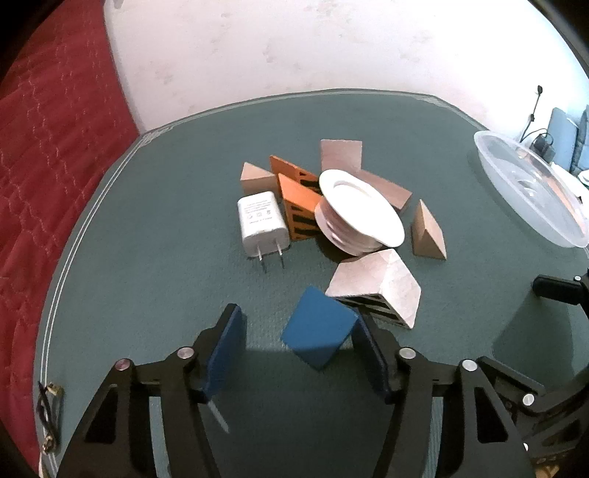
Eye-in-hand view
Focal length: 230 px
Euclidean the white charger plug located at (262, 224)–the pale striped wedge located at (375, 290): 8.1 centimeters.
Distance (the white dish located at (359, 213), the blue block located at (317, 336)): 7.3 centimeters.
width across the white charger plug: 2.9 centimeters.
